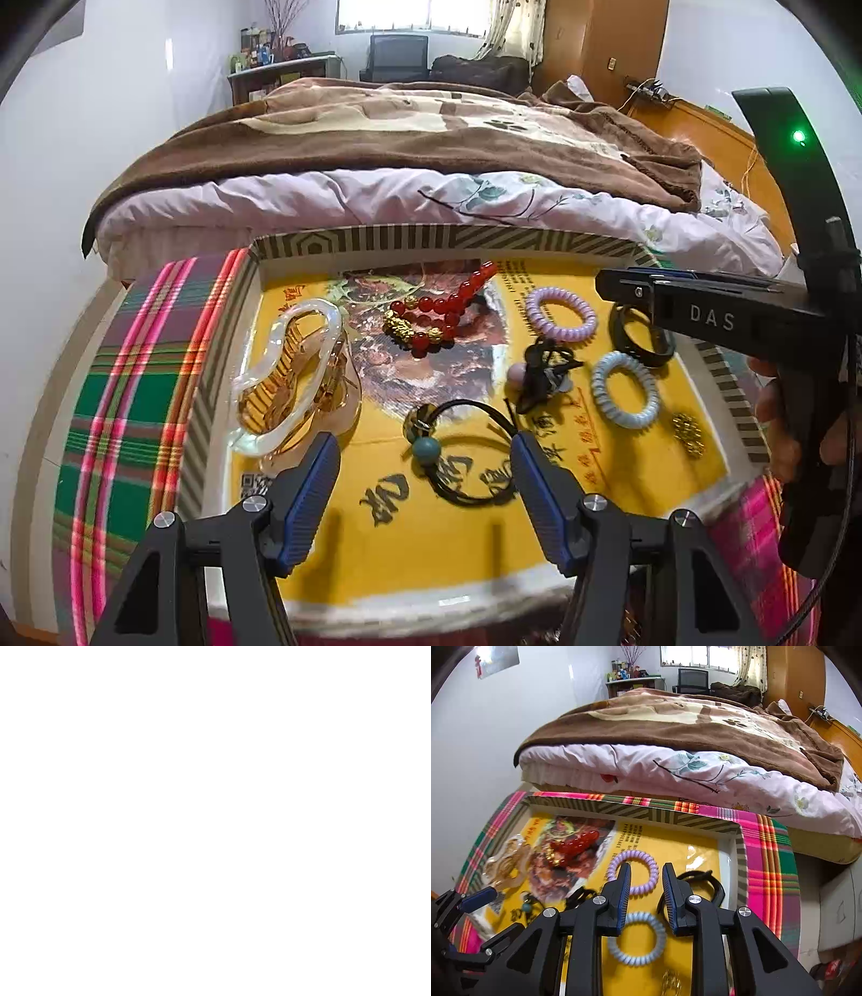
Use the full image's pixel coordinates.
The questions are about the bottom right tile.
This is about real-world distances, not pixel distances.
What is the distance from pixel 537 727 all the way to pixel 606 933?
5.500 ft

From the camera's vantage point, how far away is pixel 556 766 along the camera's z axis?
54.4cm

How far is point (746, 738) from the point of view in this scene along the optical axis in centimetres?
53.3

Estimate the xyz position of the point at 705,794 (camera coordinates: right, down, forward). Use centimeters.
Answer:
(15.8, -8.5, 41.3)

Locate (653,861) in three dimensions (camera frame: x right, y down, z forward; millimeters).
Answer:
(9, 36, 172)

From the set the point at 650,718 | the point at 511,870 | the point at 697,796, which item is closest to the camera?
the point at 511,870

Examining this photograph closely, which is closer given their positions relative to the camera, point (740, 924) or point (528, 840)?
point (740, 924)

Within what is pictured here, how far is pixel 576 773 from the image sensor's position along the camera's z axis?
54.8cm

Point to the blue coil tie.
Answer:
[639,955]

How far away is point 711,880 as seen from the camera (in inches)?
5.70

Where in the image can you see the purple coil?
[633, 872]

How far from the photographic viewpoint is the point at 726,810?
0.223 meters

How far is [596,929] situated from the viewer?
0.061m

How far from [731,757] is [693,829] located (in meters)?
0.353

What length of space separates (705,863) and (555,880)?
6.86 inches

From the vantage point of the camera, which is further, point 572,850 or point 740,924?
point 572,850

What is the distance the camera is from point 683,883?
0.097 metres

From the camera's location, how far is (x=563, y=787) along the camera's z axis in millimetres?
598

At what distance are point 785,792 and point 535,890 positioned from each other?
0.582 metres
